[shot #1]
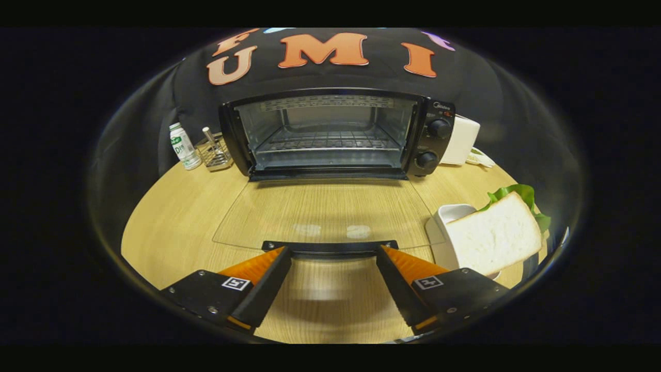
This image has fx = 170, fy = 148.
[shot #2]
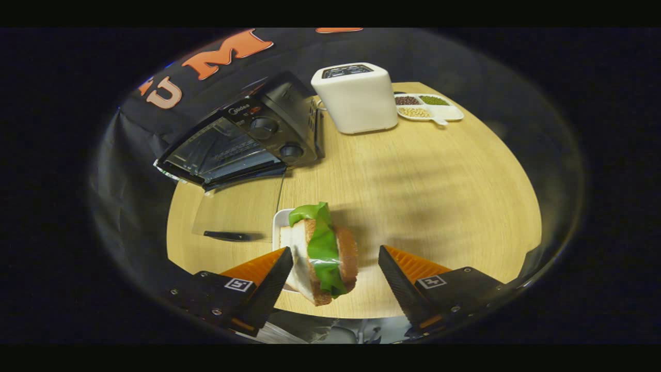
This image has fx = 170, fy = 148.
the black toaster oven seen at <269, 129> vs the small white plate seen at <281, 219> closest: The black toaster oven
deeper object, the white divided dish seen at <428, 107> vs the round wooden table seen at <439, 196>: The white divided dish
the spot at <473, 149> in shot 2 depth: 25.1 centimetres
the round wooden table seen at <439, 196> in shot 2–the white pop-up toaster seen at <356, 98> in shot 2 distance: 23.7 centimetres
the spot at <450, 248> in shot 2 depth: 19.3 centimetres
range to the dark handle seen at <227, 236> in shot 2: 28.3 centimetres
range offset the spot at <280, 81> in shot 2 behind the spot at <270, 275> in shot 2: 12.2 centimetres
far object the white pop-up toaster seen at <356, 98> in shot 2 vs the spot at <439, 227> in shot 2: The white pop-up toaster seen at <356, 98> in shot 2
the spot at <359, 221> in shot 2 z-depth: 25.2 centimetres
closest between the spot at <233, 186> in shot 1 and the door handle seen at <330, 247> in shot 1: The door handle seen at <330, 247> in shot 1
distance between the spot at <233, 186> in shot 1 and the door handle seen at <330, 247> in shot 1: 26.8 centimetres
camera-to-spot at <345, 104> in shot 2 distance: 26.9 centimetres
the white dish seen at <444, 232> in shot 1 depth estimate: 17.6 centimetres
